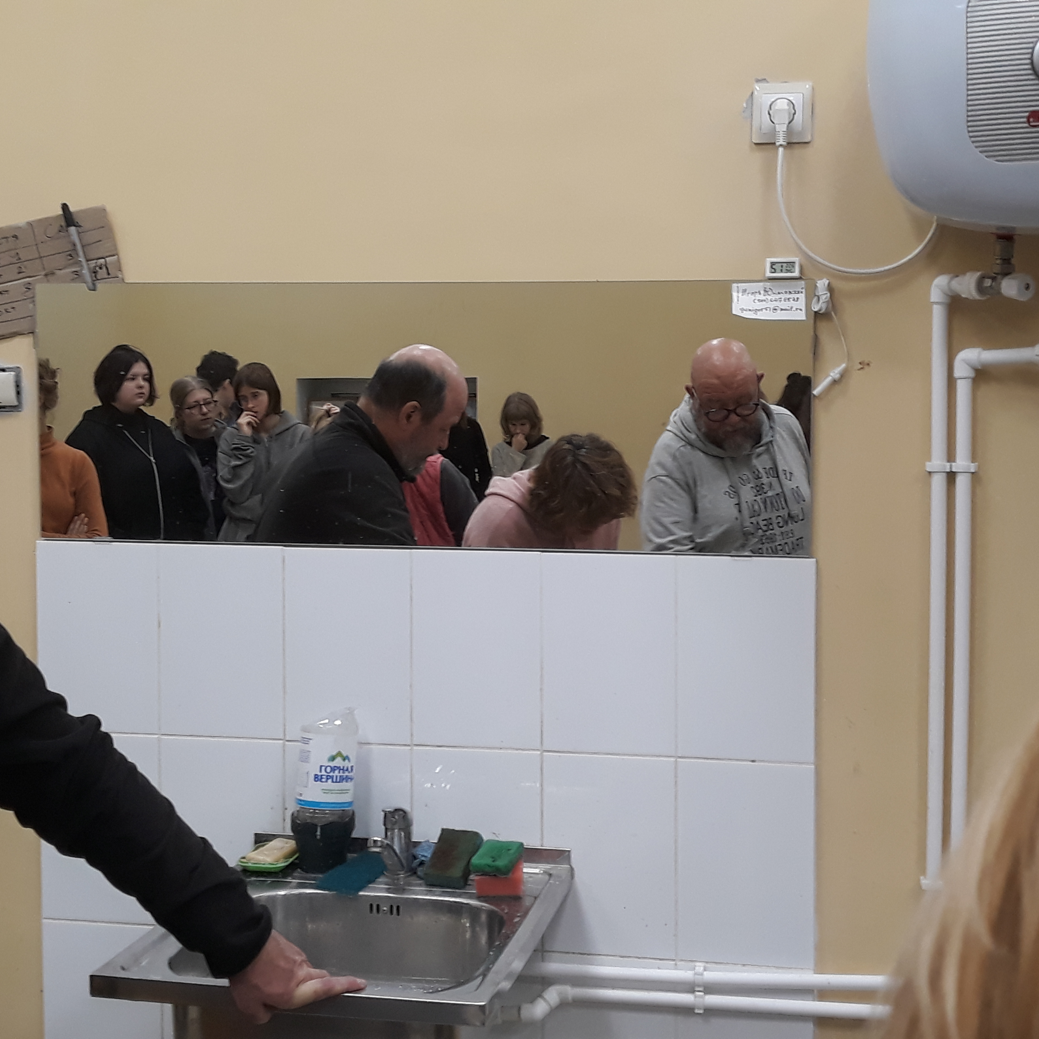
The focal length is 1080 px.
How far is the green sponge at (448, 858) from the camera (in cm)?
155.7
